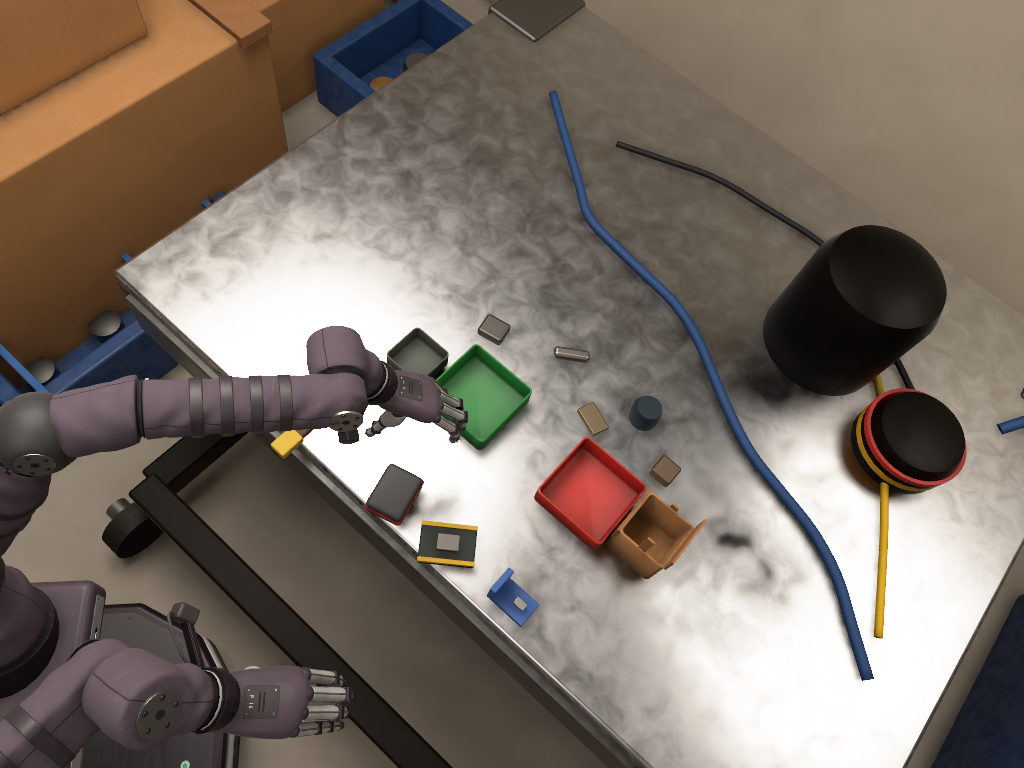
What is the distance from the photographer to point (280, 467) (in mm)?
2283

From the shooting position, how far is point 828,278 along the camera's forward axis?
1.449m

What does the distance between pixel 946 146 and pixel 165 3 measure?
228.5cm

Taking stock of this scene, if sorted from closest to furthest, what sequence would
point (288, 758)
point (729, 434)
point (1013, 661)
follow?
point (729, 434), point (288, 758), point (1013, 661)

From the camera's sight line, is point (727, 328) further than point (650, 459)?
Yes

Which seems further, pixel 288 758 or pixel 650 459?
pixel 288 758

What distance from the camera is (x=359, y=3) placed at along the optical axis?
2783 millimetres

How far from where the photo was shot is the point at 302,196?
1676mm

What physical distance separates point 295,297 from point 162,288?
25.6cm

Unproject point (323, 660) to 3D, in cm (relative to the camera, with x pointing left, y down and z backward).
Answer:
(43.3, 63.6, -179.5)

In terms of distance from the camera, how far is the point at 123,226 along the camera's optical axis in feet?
7.014

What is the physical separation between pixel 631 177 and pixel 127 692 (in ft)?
4.870

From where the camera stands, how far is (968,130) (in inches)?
91.51

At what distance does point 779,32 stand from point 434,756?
2.352 metres

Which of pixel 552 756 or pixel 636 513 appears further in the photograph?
pixel 552 756

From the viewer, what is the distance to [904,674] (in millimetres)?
1404

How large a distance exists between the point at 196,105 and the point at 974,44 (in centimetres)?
212.2

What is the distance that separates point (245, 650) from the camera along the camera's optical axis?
205.9 centimetres

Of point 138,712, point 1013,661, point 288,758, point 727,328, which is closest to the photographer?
point 138,712

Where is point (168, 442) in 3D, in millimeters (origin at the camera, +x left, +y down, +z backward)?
(999, 170, -2271)

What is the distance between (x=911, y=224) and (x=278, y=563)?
2.315 m

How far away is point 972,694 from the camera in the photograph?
2.229 m

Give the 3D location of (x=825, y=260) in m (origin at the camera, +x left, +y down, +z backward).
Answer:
(-0.589, -0.232, -1.468)
